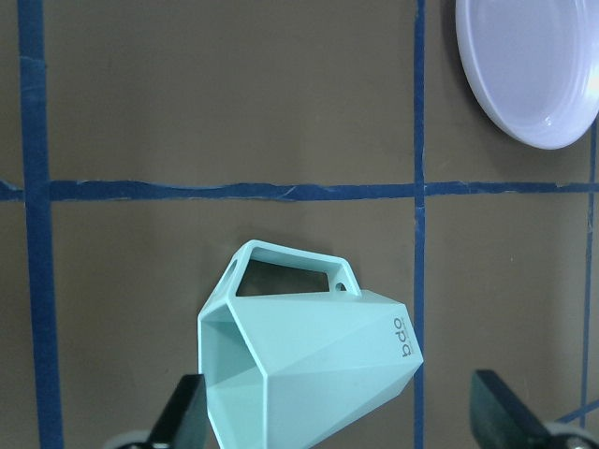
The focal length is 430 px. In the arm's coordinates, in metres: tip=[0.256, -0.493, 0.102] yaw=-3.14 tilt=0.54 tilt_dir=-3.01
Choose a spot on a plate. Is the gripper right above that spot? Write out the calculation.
Plate: pixel (529, 51)
Spot straight below the gripper: (291, 355)
Gap right in the image ~ 0.269 m
Gap up in the image ~ 0.193 m
Image right, in the arm's axes = (cos(yaw), sin(yaw)) = (cos(-3.14), sin(-3.14)) = (-1.000, -0.002)
Image up, in the arm's axes = (-sin(yaw), cos(yaw)) = (0.002, -1.000)
Move = gap right * image right + gap up * image up = 0.269 * (-1.000, -0.002) + 0.193 * (0.002, -1.000) = (-0.269, -0.194) m
Goal = tip + move = (0.256, -0.493) + (-0.269, -0.194) = (-0.013, -0.687) m
Distance to move = sqrt((-0.269)**2 + (-0.194)**2) = 0.332 m
Lined up (within 0.02 m)? 0.332 >= 0.02, so no
